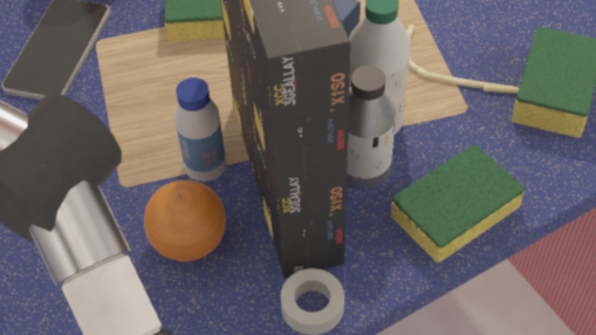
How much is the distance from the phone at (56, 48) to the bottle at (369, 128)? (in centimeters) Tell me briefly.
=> Just about 39 cm.
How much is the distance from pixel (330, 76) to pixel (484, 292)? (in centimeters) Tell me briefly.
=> Just about 123 cm.
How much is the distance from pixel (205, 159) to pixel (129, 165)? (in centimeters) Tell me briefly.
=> Just about 9 cm.
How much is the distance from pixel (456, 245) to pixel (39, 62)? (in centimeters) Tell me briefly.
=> Just about 49 cm.
